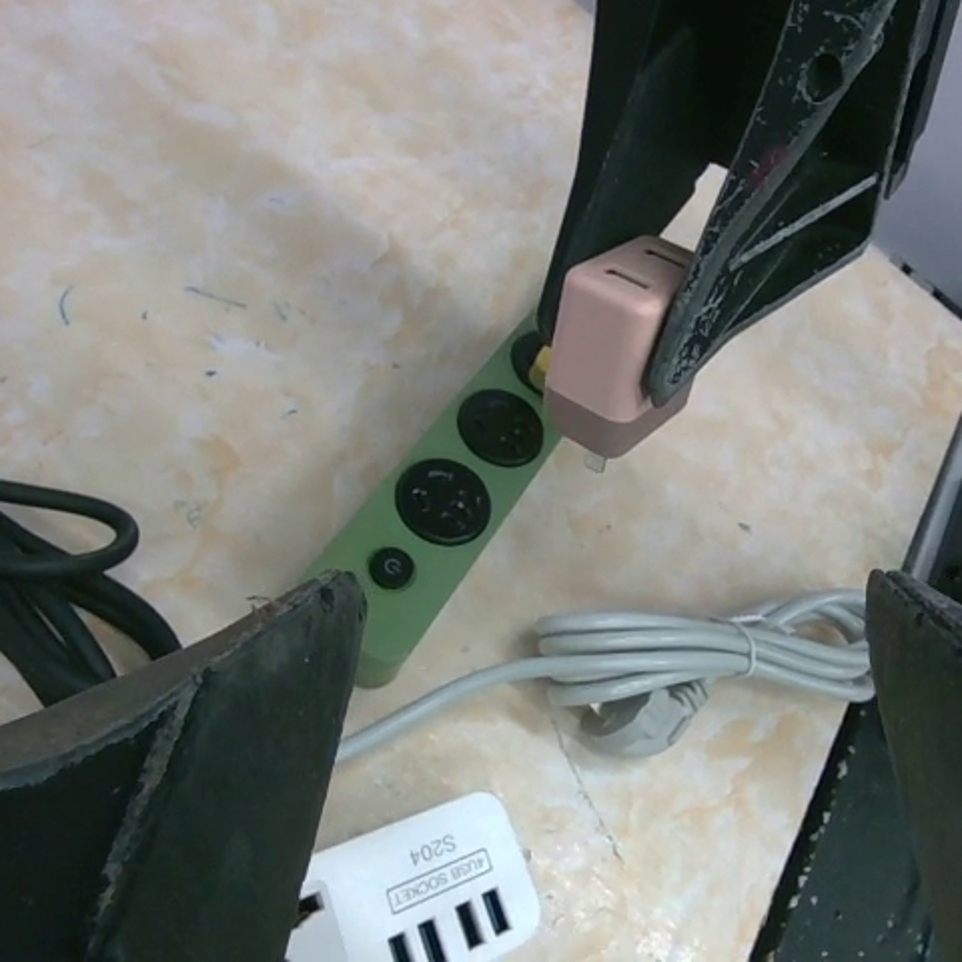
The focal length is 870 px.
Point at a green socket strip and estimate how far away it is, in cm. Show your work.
Location: (411, 542)
Edge pixels: (398, 469), (489, 534)
Span in pixels = sqrt((489 - 398)^2 + (534 - 469)^2) = 112 px
Physical span: about 4.2 cm
Distance from the camera = focal length * physical span / span in pixels = 870 * 4.2 / 112 = 32.6 cm
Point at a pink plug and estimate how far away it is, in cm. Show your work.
Location: (618, 289)
Edge pixels: (618, 247), (618, 455)
Span in pixels = 455 - 247 = 208 px
Physical span: about 5.2 cm
Distance from the camera = focal length * physical span / span in pixels = 870 * 5.2 / 208 = 21.8 cm
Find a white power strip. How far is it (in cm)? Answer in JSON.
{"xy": [417, 892], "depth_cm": 25.7}
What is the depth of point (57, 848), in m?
0.068
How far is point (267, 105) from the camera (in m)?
0.428
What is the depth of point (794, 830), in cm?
35.8
